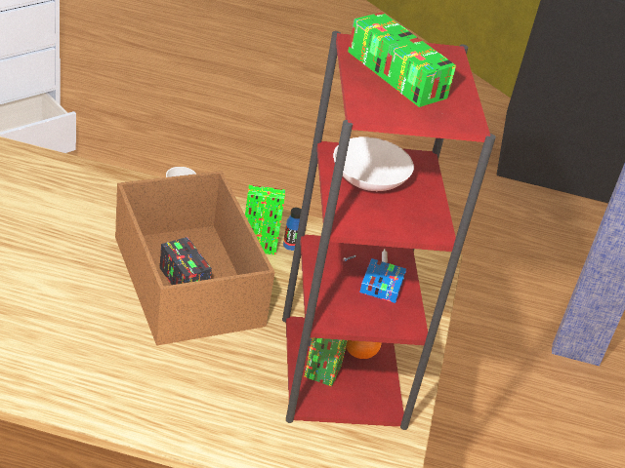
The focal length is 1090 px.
Input: camera to the bottle at pixel [291, 229] longer than camera to the bowl at pixel [376, 164]?
Output: yes
Input: What is the distance between the camera and the box at pixel [183, 262] in meters?
Output: 2.52
Input: Estimate the camera's range to the point at [199, 184]. Give it in meters.
Output: 2.65
